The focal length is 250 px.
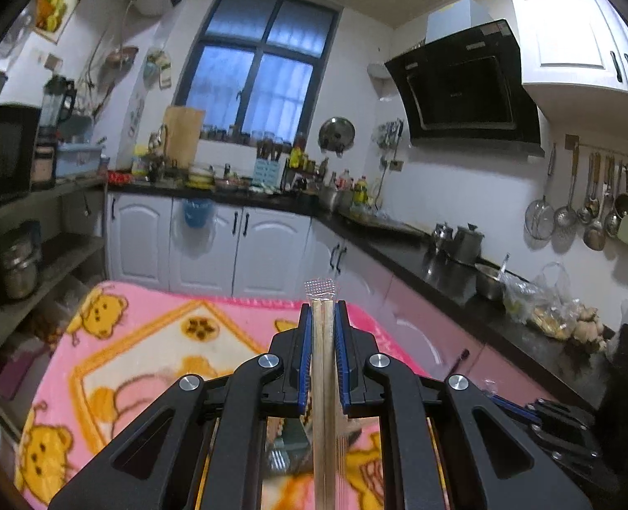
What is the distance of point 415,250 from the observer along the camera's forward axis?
996 millimetres

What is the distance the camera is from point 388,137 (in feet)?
5.67

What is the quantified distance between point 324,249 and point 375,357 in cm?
122.5

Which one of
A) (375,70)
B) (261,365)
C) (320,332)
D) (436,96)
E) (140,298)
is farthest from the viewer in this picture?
(375,70)

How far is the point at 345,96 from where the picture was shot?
1.81 metres

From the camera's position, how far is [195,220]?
1223 mm

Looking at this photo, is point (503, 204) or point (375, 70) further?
point (375, 70)

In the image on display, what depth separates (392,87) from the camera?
1737mm

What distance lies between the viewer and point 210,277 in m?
1.45

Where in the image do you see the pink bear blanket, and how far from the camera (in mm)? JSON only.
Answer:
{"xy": [154, 332], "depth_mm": 445}

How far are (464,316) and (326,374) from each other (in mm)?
519

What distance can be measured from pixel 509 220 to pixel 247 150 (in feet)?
5.70

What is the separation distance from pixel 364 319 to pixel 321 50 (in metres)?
2.25

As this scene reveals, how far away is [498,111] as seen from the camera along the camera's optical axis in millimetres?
745

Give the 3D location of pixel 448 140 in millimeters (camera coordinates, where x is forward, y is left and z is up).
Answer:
(1138, -724, 618)

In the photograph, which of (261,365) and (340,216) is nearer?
(261,365)

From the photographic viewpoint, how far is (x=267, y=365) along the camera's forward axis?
0.08 metres

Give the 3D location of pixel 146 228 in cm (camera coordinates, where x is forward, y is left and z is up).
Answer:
(120.6, 94.7, 14.8)
